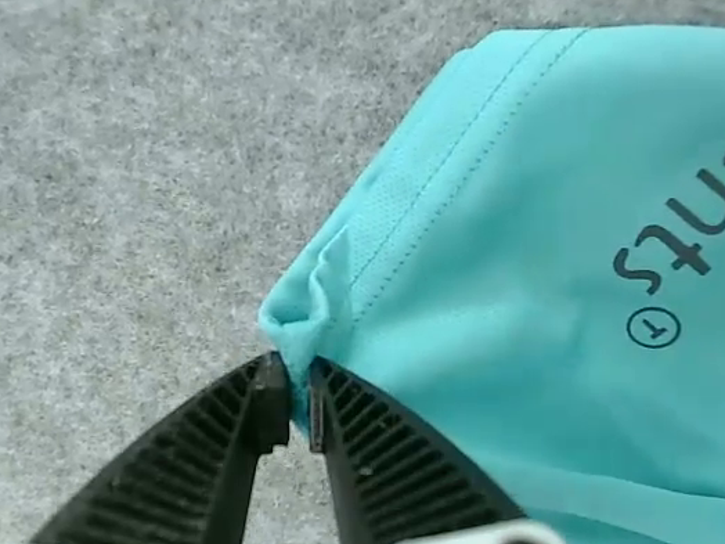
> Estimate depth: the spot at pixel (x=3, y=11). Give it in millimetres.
Approximately 155 millimetres.
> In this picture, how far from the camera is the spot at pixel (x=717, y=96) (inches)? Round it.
Approximately 5 inches.
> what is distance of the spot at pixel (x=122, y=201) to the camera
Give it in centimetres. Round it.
Approximately 17 centimetres.
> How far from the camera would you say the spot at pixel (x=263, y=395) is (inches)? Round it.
Approximately 5 inches.
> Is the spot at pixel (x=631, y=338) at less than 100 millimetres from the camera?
No.
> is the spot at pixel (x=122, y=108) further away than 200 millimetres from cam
No.
